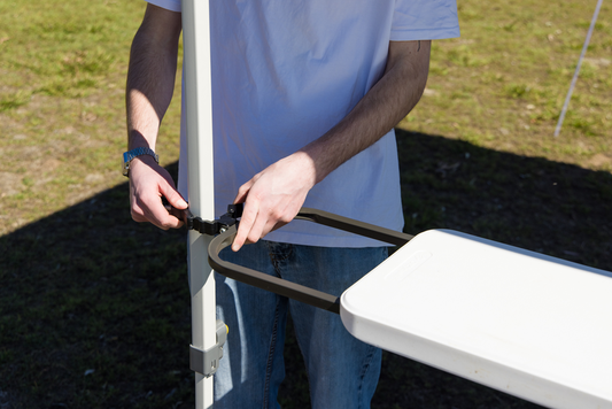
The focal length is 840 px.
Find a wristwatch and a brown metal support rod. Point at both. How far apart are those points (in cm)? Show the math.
Wristwatch: at (136, 154), depth ≈ 161.9 cm
Brown metal support rod: at (293, 286), depth ≈ 132.6 cm
Gap in the image plane ≈ 38.1 cm
Depth gap = 161.9 − 132.6 = 29.3 cm
Distance = √(gap in the image plane² + depth gap²) = √(38.1² + 29.3²) = 48.1 cm
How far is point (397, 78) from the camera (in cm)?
167.0
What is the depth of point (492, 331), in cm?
120.2
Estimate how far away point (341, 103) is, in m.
1.697
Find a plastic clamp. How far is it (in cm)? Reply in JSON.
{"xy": [210, 354], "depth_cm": 151.5}
